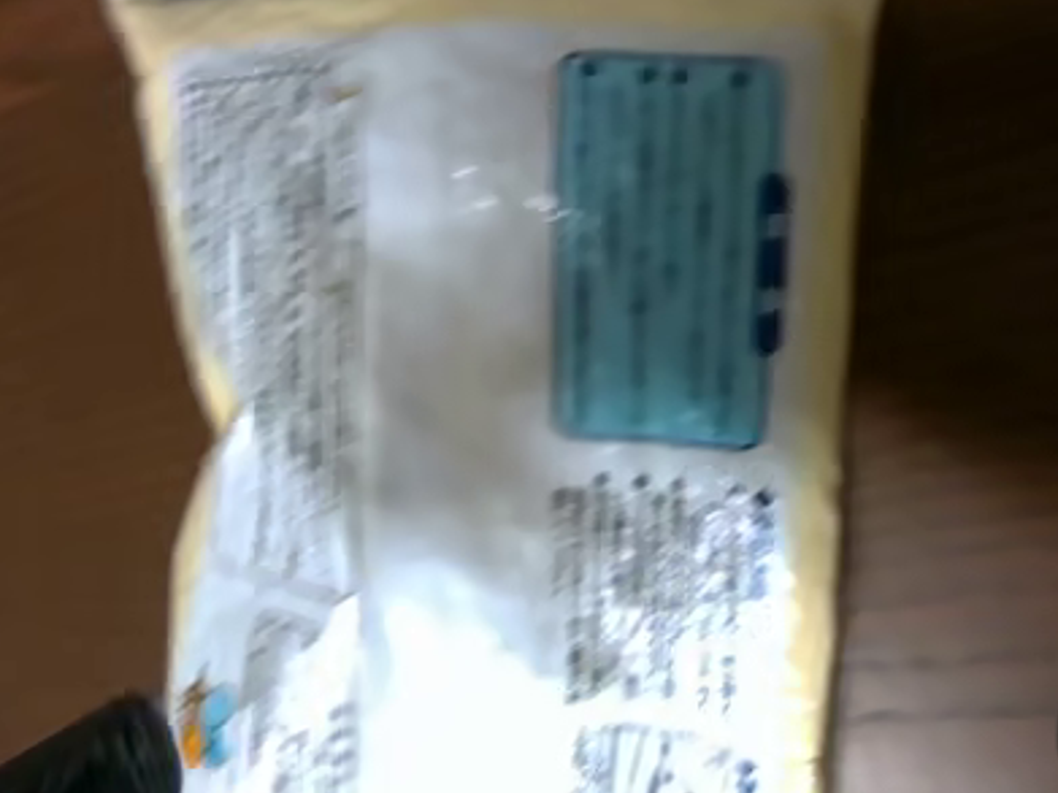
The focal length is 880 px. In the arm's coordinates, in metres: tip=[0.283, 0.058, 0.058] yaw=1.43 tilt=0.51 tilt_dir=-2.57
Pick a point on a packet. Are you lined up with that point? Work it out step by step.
Packet: pixel (507, 166)
Spot straight below the gripper: (710, 620)
Offset right in the picture ≈ -0.034 m
Offset up in the picture ≈ 0.077 m
Picture right, in the arm's axes = (cos(yaw), sin(yaw)) = (cos(1.43), sin(1.43)) = (0.140, 0.990)
Picture up, in the arm's axes = (-sin(yaw), cos(yaw)) = (-0.990, 0.140)
Move = offset right · picture right + offset up · picture up = -0.034 · (0.140, 0.990) + 0.077 · (-0.990, 0.140) = (-0.081, -0.023) m
Goal = tip + move = (0.283, 0.058) + (-0.081, -0.023) = (0.202, 0.035) m
Length of the move = √((-0.081)² + (-0.023)²) = 0.084 m
Lined up (within 0.02 m)? 0.084 ≥ 0.02, so no
